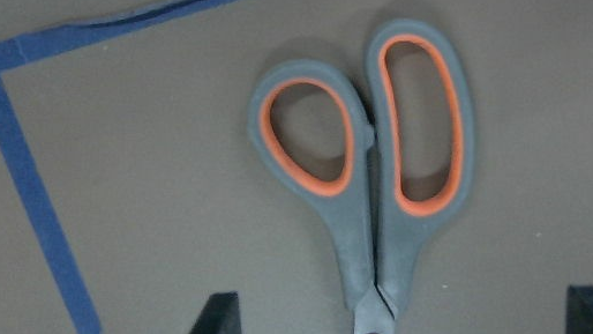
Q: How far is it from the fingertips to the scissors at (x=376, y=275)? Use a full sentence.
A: The scissors at (x=376, y=275) sits 3.8 centimetres from the gripper's fingertips.
